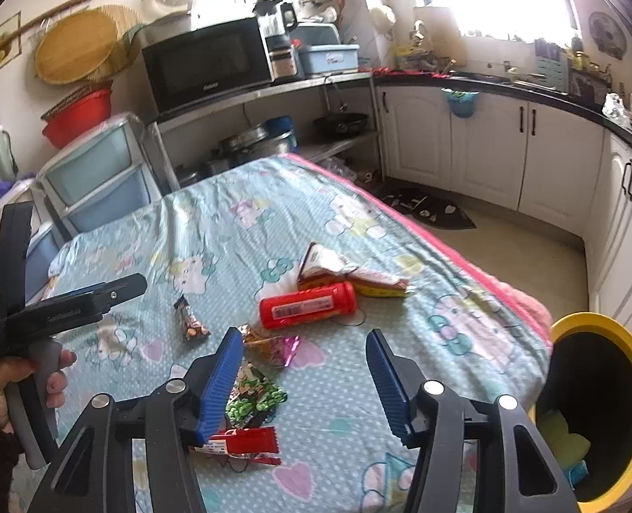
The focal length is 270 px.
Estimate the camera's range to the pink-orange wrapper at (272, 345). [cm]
about 22.1 cm
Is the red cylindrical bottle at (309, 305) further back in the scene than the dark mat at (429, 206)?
no
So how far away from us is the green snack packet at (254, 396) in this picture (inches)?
about 7.6 in
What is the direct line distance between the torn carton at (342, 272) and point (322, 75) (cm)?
about 119.1 cm
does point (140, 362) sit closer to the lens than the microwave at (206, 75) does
yes
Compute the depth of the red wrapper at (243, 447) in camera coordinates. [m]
about 0.153 m
